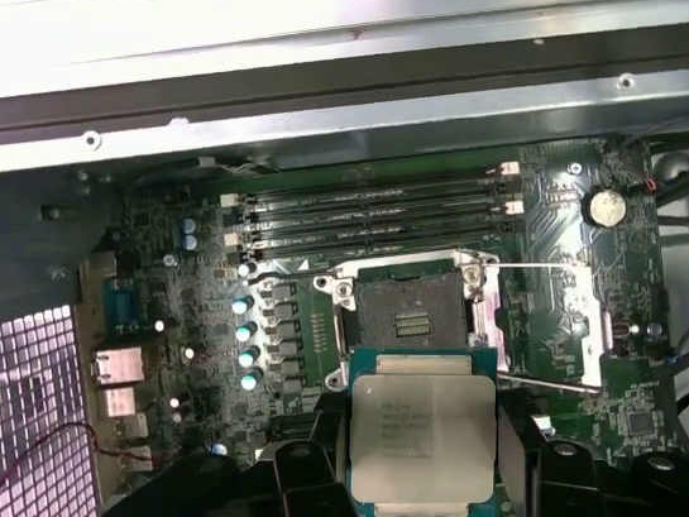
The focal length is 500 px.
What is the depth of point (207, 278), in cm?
27.9
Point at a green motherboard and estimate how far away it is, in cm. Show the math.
Position in the image: (569, 302)
Edge pixels: (109, 318), (665, 298)
Span in the image = sqrt((665 - 109)^2 + (318 - 298)^2) = 556 px
Real span: about 30.5 cm
Depth = focal length * real span / span in the image = 500 * 30.5 / 556 = 27.4 cm
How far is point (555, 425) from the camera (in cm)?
28.2
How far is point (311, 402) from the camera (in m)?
0.28
